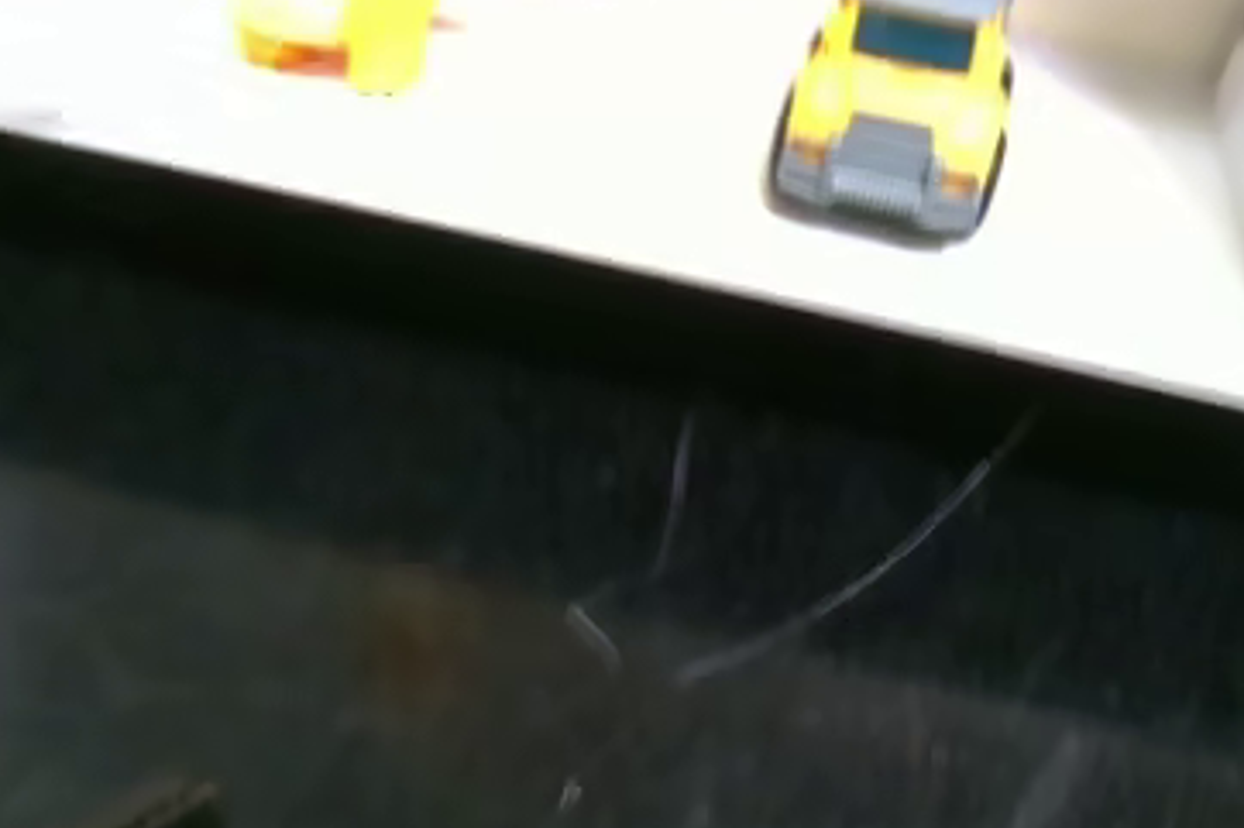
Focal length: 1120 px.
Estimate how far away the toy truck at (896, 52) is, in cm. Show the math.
Real size: about 5.5 cm
Opposite edges: (814, 35), (1013, 78)
Size in the image = sqrt((1013 - 814)^2 + (78 - 35)^2) = 204 px
Depth = focal length * real size / size in the image = 1120 * 5.5 / 204 = 30.2 cm
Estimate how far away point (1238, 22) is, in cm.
40.9
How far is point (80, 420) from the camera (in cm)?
36.8
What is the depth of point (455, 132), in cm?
33.9
